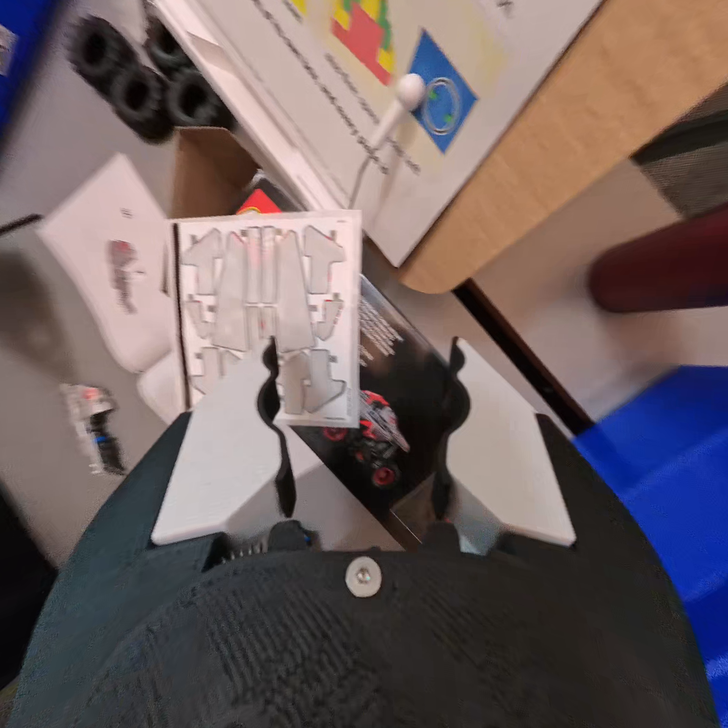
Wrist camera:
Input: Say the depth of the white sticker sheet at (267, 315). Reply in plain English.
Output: Approximately 17.1cm.
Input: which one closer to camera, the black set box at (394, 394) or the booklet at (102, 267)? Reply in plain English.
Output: I'd say the black set box.
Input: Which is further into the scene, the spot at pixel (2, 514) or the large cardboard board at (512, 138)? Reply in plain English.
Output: Looks like the spot at pixel (2, 514).
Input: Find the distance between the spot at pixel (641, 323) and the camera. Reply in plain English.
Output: Roughly 27.1cm.
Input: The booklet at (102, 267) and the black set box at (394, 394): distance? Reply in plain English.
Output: About 36.6cm, straight-line.
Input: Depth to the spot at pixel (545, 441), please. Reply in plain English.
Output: Roughly 7.9cm from the viewpoint.
